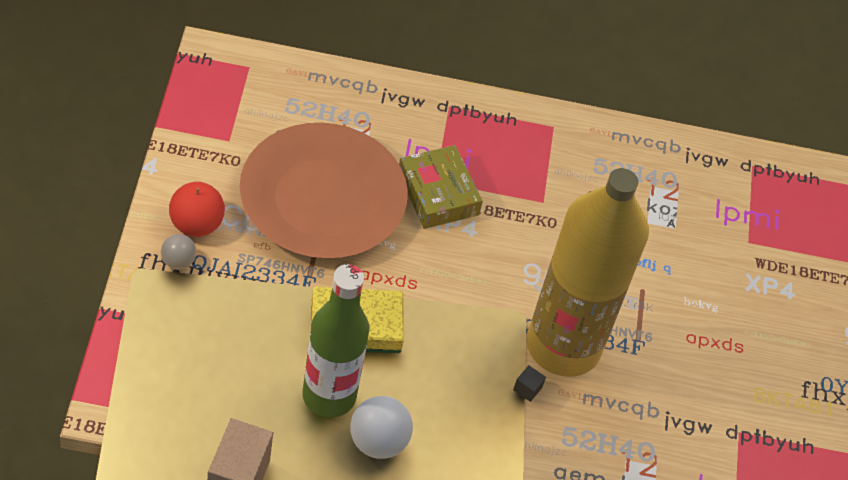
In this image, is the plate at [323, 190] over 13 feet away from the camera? No.
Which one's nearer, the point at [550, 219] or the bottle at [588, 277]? The bottle at [588, 277].
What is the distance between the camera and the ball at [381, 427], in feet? About 6.1 feet.
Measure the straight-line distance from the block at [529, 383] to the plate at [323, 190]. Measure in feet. About 1.1 feet.
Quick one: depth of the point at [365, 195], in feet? About 6.9 feet.
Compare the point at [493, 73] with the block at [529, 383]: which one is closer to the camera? The block at [529, 383].
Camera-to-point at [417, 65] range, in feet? About 10.4 feet.
